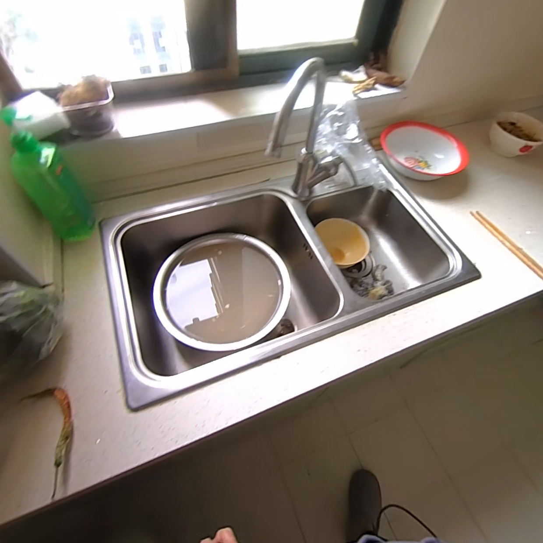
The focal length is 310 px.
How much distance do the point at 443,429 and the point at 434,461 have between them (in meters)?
0.13

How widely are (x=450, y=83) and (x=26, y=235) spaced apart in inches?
64.84

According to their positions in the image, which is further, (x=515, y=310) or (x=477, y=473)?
(x=515, y=310)

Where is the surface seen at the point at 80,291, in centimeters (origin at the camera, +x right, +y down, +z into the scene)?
(-38.1, 4.1, 61.7)

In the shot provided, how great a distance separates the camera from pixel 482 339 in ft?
4.24

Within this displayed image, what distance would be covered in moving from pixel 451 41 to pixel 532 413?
1.54 meters

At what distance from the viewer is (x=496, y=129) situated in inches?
34.61

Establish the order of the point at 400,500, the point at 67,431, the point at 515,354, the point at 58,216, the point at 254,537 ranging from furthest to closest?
1. the point at 515,354
2. the point at 400,500
3. the point at 254,537
4. the point at 58,216
5. the point at 67,431

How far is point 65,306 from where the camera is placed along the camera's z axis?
581 mm

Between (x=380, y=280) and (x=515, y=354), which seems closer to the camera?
(x=380, y=280)

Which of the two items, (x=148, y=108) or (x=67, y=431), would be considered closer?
(x=67, y=431)

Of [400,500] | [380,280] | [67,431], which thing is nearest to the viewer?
[67,431]

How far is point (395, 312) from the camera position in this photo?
0.63m

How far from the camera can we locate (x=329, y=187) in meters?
0.82

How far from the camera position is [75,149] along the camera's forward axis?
0.61 meters

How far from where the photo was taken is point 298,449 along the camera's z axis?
112.8 centimetres

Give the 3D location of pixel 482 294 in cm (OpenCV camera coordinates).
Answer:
(45.1, 5.0, 66.2)

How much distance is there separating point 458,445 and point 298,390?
41.88 inches

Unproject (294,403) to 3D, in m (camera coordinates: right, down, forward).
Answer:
(0.087, 0.502, 1.175)

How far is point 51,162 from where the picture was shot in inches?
21.95

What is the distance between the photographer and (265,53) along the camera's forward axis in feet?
2.48

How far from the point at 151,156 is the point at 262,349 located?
50.3 centimetres

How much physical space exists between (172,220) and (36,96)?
1.128 ft
